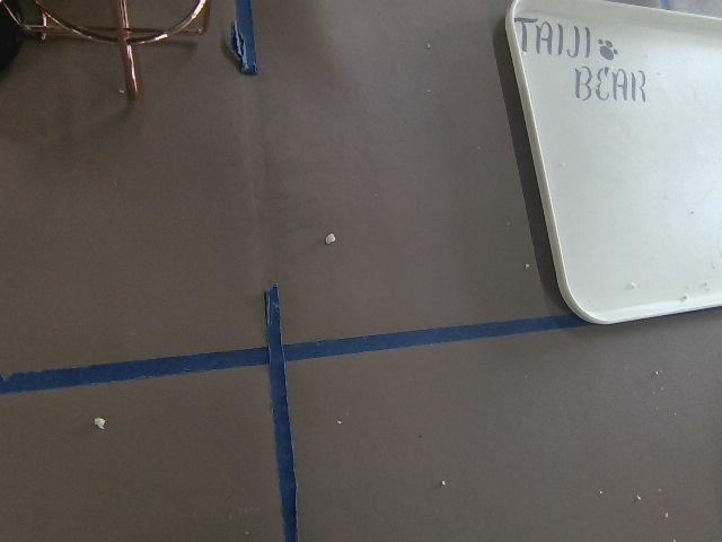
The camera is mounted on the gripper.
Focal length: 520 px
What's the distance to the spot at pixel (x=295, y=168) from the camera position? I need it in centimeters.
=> ~32.9 centimeters.
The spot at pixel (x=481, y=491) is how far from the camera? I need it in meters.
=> ~0.331 meters.
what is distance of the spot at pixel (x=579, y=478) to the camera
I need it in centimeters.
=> ~35.8 centimeters.
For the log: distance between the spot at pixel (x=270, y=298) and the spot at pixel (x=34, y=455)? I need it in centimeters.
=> ~14.0 centimeters.
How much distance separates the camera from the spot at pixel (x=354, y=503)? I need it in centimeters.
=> ~30.2 centimeters.
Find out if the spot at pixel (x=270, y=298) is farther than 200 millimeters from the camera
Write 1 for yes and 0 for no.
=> 1
